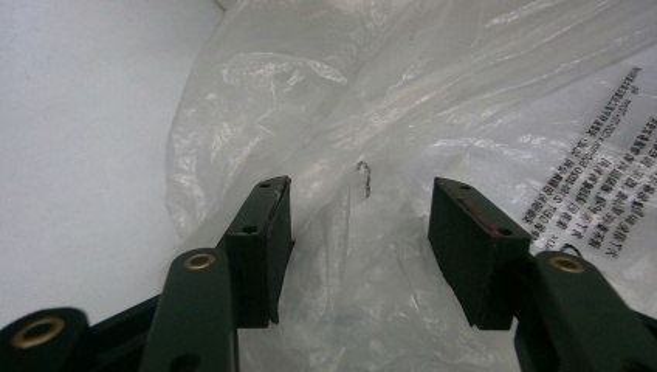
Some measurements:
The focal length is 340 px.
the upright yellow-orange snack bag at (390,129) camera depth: not in this picture
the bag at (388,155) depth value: 4.4 in
